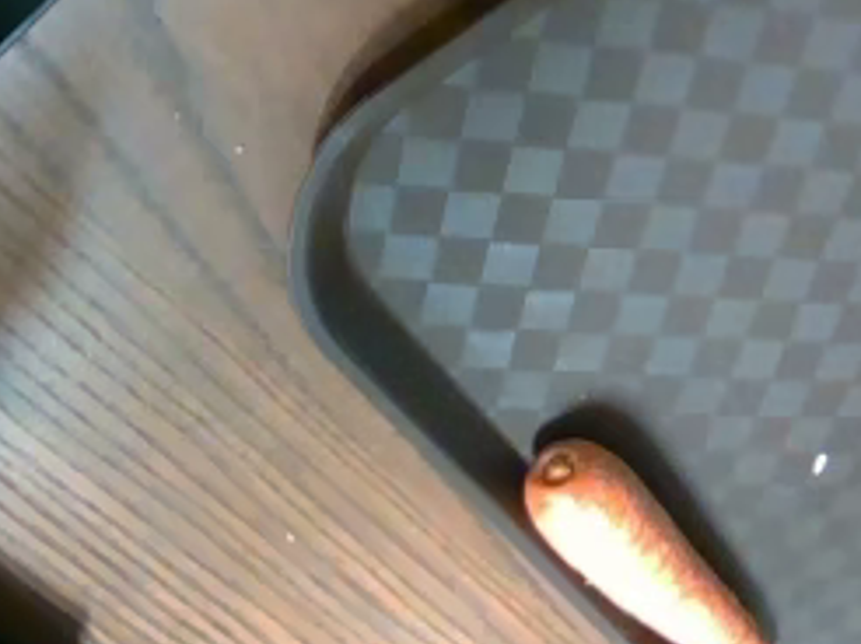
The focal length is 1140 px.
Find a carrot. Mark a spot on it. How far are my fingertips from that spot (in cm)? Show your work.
Where the fingertips would meet: at (367, 611), depth ≈ 9.5 cm
Carrot: at (600, 519), depth ≈ 28.4 cm
Ahead = object depth - fingertip depth = 28.4 - 9.5 = 18.9 cm
Right of the fingertips ≈ 5.6 cm
Down from the fingertips ≈ 4.4 cm
Straight-line distance = √(ahead² + right² + down²) = √(18.9² + 5.6² + 4.4²) = 20.2 cm
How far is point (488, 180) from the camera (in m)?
0.26
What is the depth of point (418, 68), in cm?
24.0
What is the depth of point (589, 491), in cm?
28.2
